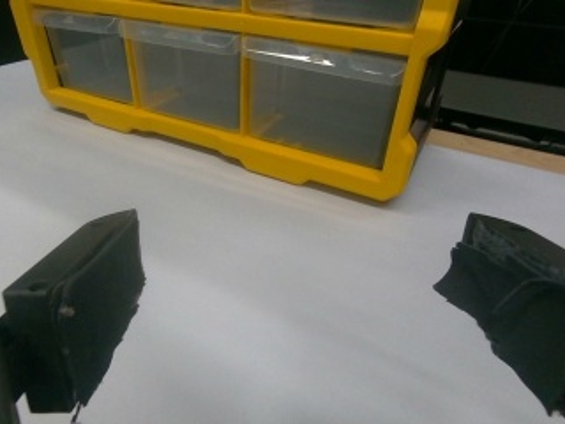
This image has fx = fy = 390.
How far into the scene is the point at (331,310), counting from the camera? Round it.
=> 21 centimeters.
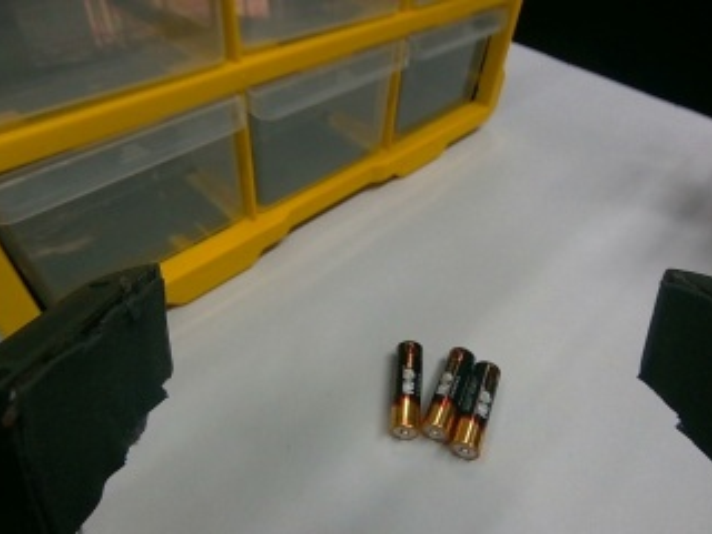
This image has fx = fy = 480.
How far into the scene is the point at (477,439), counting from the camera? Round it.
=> 22 centimeters.
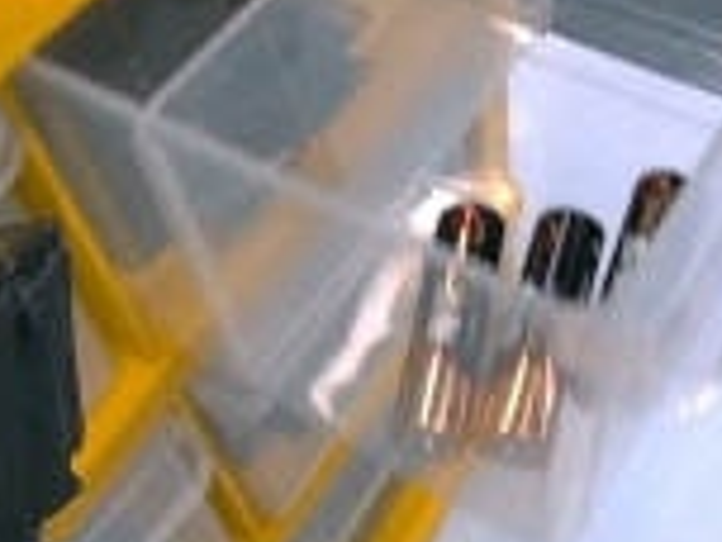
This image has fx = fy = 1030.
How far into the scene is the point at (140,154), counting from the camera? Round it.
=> 14 centimeters.
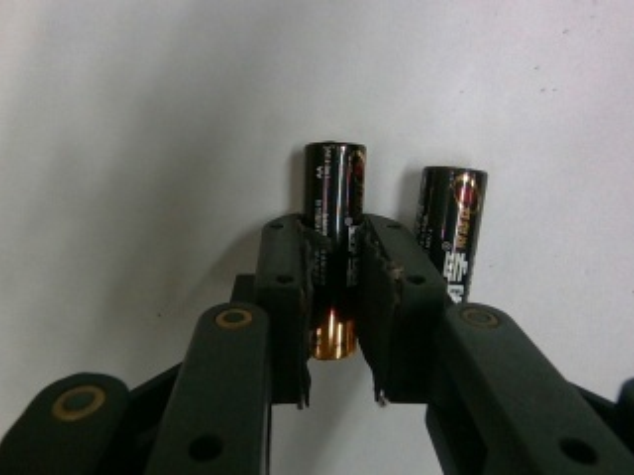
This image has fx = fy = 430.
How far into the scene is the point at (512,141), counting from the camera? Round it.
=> 10 centimeters.
